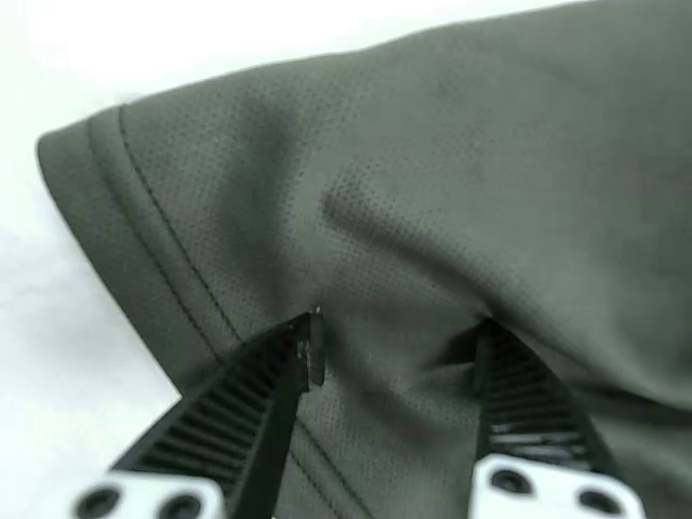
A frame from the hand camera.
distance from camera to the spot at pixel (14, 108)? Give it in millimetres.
110 millimetres

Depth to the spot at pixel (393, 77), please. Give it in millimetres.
102 millimetres

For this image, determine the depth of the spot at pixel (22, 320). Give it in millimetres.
128 millimetres

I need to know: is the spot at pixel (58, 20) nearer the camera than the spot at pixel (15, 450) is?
yes

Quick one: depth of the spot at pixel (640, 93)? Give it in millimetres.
111 millimetres

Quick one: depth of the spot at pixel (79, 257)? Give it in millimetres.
122 millimetres

